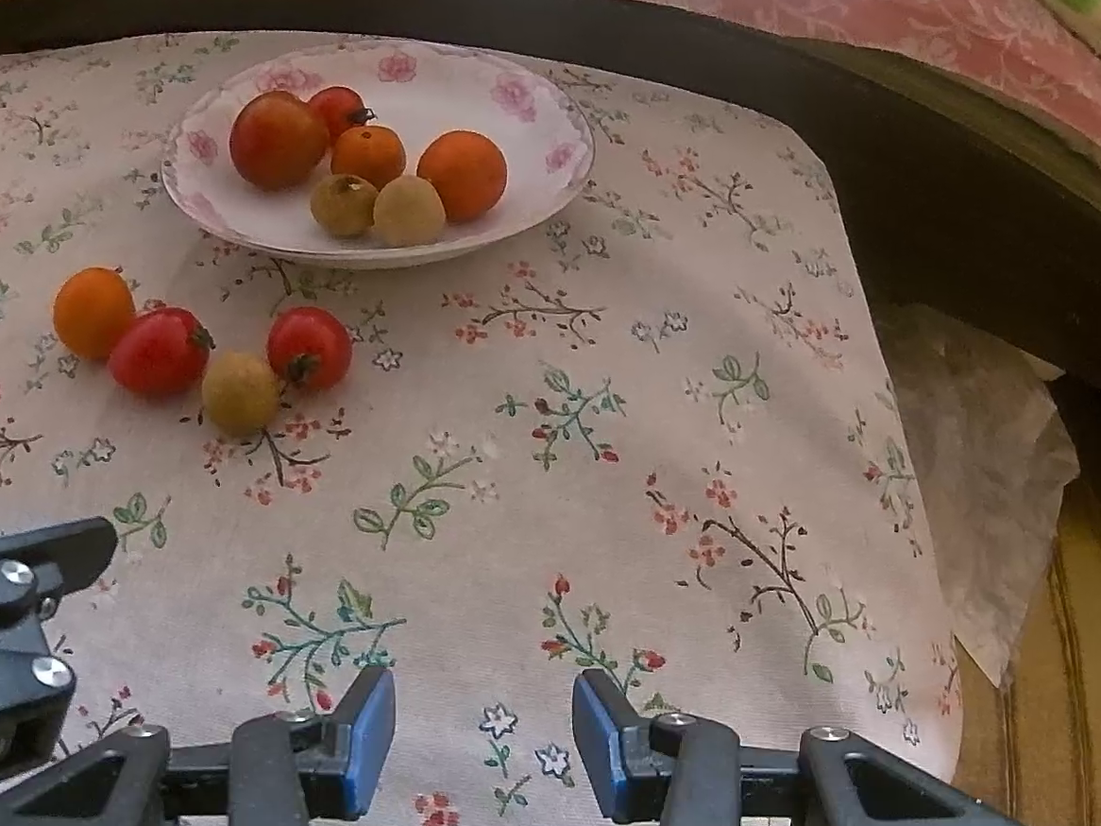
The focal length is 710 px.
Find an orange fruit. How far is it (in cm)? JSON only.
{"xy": [94, 305], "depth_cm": 21.1}
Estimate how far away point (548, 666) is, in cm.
19.4
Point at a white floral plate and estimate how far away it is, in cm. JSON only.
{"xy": [425, 92], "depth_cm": 30.9}
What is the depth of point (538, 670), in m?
0.193
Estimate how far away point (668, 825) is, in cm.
7.0
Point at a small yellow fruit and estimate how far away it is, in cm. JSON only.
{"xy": [241, 390], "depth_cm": 20.8}
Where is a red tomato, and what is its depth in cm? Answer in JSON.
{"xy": [157, 356], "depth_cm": 21.0}
